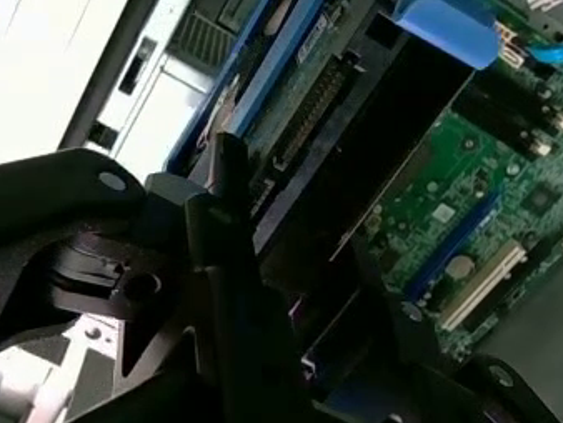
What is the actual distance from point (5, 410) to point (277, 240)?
54.0cm

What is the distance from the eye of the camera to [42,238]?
0.092m

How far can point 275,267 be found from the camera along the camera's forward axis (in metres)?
0.135

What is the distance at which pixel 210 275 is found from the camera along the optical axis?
97 millimetres

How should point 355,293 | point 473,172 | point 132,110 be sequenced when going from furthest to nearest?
1. point 473,172
2. point 132,110
3. point 355,293

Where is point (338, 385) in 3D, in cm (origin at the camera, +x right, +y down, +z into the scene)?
(1.1, 3.3, 12.3)

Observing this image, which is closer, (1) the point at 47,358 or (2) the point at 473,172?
(2) the point at 473,172

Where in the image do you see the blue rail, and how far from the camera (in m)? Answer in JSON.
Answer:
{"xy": [445, 14], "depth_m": 0.115}

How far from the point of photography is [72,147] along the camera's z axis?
0.286 meters

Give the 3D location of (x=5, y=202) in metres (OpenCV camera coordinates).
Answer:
(-0.039, -0.001, 0.090)

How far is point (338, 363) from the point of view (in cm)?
12.6

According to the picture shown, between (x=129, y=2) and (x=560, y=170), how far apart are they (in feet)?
1.107

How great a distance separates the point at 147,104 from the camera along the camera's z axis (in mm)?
295

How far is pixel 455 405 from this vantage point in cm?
9.7

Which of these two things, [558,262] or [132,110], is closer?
[132,110]

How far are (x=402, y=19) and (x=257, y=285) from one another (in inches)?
2.09

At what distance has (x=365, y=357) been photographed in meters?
0.121
